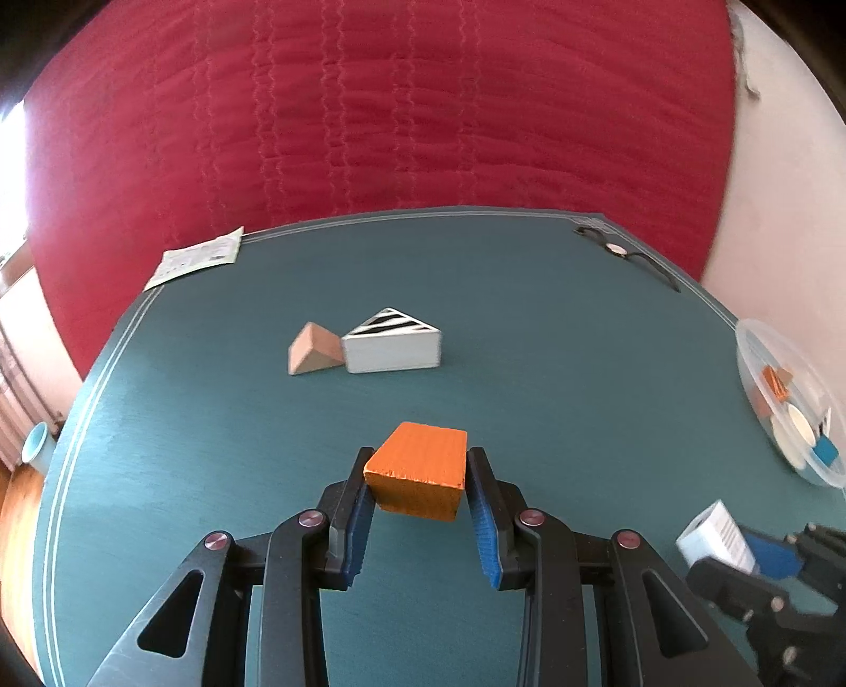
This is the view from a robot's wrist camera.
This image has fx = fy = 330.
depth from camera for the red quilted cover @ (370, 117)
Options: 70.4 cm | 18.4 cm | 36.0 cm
36.0 cm

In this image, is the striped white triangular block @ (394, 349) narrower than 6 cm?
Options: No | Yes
Yes

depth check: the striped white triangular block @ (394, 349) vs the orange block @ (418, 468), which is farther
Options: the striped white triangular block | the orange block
the striped white triangular block

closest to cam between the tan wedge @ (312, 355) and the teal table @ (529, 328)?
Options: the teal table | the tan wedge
the tan wedge

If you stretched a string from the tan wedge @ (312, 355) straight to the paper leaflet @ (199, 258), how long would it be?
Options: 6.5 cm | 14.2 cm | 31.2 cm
31.2 cm

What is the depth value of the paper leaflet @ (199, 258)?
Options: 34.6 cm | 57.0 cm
34.6 cm

